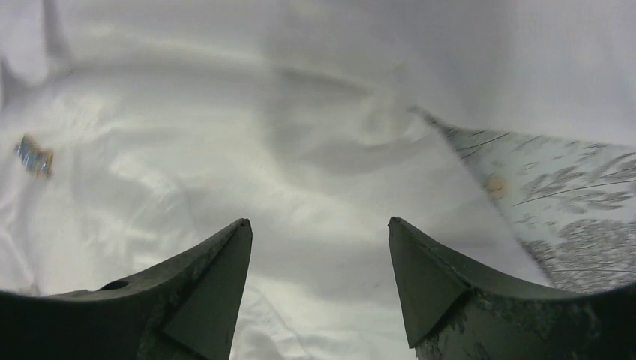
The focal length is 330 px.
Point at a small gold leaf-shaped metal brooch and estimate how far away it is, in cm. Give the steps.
Location: (36, 157)
Opposite edges: (16, 145), (51, 168)
Size in the image = √((51 − 16)² + (168 − 145)²) = 42 px
True size ≈ 4.0 cm
Depth = focal length × true size / size in the image = 330 × 4.0 / 42 = 31.4 cm
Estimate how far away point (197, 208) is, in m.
0.281
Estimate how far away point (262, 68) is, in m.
0.212
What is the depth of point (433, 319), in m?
0.090
